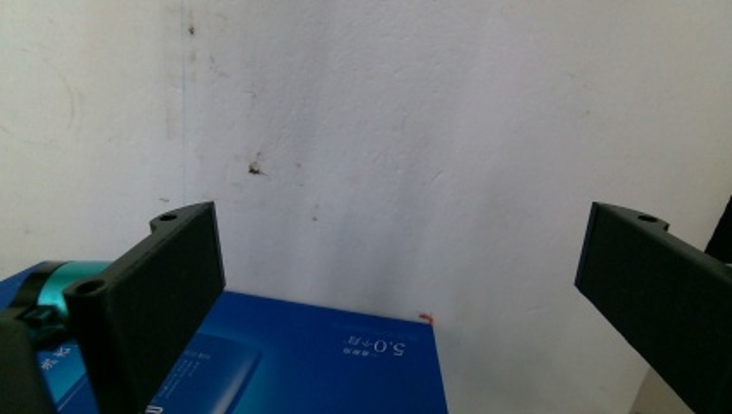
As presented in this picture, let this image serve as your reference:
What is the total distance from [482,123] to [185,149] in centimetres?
16.0

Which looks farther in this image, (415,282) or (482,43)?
(415,282)

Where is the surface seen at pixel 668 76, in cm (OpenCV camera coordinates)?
(14.9, -6.4, 18.3)

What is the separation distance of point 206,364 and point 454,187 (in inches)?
5.97

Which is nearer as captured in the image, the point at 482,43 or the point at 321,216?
the point at 482,43

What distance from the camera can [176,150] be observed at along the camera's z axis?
20.4 centimetres

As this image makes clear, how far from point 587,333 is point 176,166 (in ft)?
0.862

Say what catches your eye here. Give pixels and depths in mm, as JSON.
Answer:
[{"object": "white sheet", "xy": [389, 156], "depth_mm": 201}, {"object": "blue box", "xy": [328, 363], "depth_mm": 185}]

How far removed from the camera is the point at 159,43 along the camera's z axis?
188 millimetres

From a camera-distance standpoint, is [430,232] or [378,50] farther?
[430,232]

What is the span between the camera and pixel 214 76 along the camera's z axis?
0.192 meters

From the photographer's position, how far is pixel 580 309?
224mm

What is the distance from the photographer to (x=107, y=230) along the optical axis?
0.723 ft

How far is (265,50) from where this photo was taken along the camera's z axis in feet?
0.615

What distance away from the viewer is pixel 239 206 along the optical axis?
21.3cm

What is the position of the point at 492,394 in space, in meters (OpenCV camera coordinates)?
(0.083, 0.123, 0.246)

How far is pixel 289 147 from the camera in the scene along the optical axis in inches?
7.93

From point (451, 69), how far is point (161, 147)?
0.160 m
